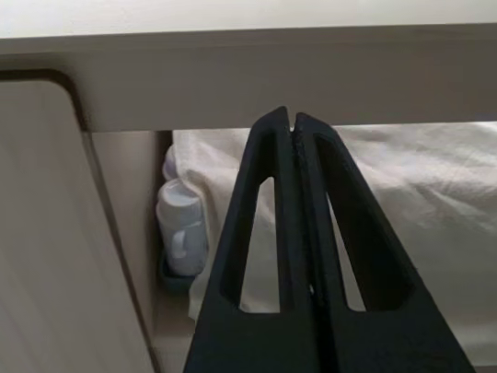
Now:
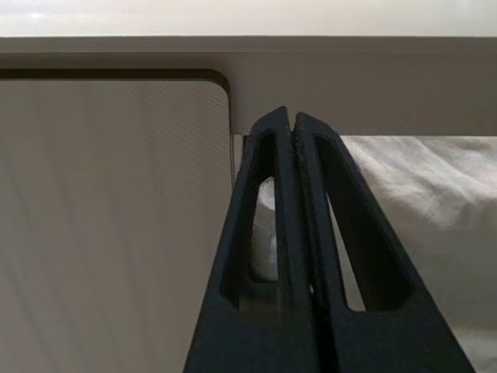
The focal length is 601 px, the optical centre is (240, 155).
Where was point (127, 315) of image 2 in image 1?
[29, 312]
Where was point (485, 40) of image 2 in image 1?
[303, 32]
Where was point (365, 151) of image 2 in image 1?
hidden
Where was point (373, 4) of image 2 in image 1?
[205, 0]
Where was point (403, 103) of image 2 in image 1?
[241, 96]
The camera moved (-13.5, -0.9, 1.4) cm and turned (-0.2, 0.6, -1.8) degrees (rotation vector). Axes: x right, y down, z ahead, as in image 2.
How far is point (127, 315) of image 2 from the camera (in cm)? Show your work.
Same point in image 1: (29, 312)
Lens distortion: small
Corrected for the turn = (29, 312) rotated by (0.2, -0.6, 1.8) degrees = (17, 304)
Disparity in x = 17 − 127 = -110 px
Pixels from centre = 17 − 240 = -223 px
Depth = (focal length × move right − pixels from centre × move ahead) ÷ disparity = (601 × (-13.5) − (-223) × 1.4) ÷ (-110) = (-8113.5 − (-312.2)) ÷ (-110) = -7801.3 ÷ (-110) = 70.9 cm
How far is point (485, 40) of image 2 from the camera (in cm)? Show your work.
Same point in image 1: (303, 32)
Lens distortion: small
Corrected for the turn = (303, 32) rotated by (0.2, -0.6, 1.8) degrees = (301, 32)
Disparity in x = 301 − 485 = -184 px
Pixels from centre = 301 − 240 = 61 px
Depth = (focal length × move right − pixels from centre × move ahead) ÷ disparity = (601 × (-13.5) − 61 × 1.4) ÷ (-184) = (-8113.5 − 85.4) ÷ (-184) = -8198.9 ÷ (-184) = 44.6 cm
